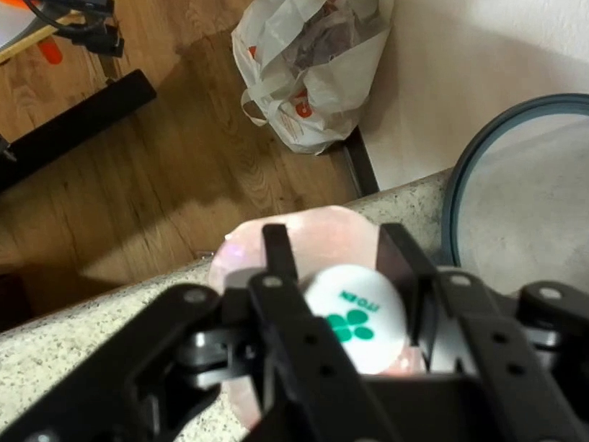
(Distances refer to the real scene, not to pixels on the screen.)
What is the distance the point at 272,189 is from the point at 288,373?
128.2 centimetres

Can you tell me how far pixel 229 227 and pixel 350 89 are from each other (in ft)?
1.610

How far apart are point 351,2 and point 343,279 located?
91.8 centimetres

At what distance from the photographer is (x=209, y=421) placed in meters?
0.464

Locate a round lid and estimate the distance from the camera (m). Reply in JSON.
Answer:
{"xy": [571, 210], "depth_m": 0.562}

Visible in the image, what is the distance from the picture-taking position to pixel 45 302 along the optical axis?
1204mm

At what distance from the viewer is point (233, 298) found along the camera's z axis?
0.426 feet

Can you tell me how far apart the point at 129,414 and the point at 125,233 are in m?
1.238

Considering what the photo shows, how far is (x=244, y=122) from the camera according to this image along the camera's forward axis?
1.354m

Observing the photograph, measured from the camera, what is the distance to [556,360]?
125mm

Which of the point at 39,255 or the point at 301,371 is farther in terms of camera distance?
the point at 39,255

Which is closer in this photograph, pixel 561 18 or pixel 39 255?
pixel 561 18

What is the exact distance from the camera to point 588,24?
673 mm

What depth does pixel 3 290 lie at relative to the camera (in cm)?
103.5

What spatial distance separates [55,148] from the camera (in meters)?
1.145

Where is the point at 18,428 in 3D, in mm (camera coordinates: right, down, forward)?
(-43, 33, 80)

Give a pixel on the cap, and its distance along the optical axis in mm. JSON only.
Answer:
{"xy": [358, 319], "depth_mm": 148}

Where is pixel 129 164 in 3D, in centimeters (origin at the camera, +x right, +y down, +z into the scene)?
(-40.8, -14.1, 127.1)

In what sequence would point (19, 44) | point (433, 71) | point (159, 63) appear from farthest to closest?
point (159, 63)
point (433, 71)
point (19, 44)
